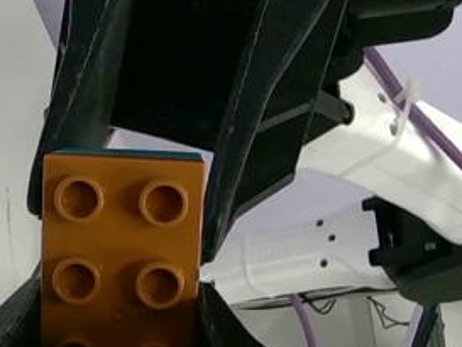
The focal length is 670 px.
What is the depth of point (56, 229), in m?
0.13
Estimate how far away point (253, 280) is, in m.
0.56
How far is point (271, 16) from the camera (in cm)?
16.4
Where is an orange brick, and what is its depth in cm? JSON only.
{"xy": [122, 215], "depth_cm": 12.6}
